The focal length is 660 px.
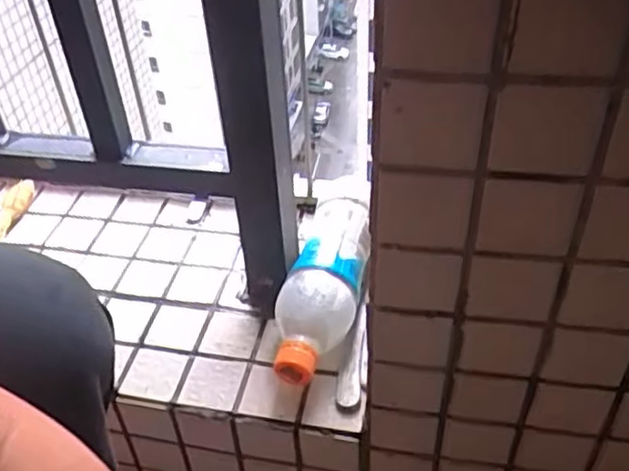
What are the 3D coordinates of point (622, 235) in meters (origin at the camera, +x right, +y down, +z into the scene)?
(0.147, 0.000, 0.321)

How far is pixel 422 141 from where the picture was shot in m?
0.305

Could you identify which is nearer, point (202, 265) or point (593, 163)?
point (593, 163)

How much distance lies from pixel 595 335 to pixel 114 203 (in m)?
0.501

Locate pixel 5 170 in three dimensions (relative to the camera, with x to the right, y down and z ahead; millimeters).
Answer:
(-268, -56, 560)

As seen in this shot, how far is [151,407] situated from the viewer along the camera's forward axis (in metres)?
0.512

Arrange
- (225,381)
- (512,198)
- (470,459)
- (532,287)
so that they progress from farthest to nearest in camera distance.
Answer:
(225,381), (470,459), (532,287), (512,198)

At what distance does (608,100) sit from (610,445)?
0.834ft

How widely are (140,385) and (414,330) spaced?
0.245 meters

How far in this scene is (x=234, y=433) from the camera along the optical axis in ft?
1.669

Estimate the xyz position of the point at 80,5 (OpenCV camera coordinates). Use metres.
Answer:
(-0.165, -0.163, 0.458)

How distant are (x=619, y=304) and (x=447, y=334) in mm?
93

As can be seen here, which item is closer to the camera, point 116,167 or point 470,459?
point 470,459

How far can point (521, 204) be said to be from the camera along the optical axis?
0.317 m

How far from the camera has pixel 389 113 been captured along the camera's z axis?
0.297 meters

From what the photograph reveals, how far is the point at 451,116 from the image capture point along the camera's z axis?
294mm

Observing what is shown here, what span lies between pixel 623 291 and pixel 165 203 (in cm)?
47.1

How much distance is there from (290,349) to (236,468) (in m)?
0.134

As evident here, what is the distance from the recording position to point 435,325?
1.266ft

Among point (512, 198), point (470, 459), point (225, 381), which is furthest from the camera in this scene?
point (225, 381)

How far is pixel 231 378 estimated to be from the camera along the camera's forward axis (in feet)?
1.719

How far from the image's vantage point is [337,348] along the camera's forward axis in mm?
519

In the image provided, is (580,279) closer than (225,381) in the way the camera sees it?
Yes
